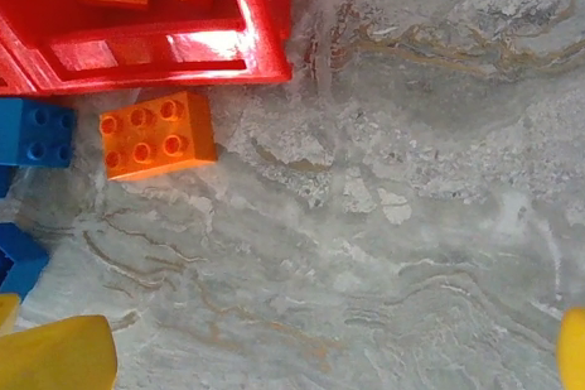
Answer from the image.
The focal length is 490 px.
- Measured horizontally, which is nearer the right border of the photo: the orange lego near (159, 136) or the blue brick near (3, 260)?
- The orange lego
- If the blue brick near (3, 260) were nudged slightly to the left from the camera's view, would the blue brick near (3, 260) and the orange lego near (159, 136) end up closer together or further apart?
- Further apart
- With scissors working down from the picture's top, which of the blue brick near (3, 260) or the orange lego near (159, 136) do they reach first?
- The orange lego
